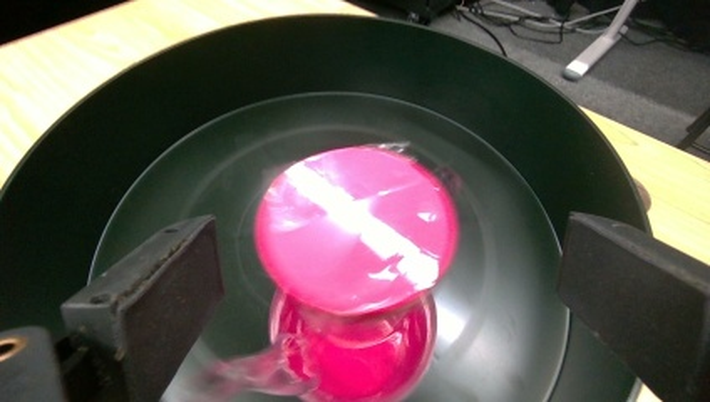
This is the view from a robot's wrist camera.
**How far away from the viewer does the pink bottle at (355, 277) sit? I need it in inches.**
approximately 2.9 inches

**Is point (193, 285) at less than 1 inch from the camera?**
nope

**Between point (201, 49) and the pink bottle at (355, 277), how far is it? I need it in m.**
approximately 0.220 meters

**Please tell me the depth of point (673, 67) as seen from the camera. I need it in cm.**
approximately 145.3 centimeters

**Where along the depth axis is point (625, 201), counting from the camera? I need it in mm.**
approximately 167 millimeters

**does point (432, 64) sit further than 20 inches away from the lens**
nope

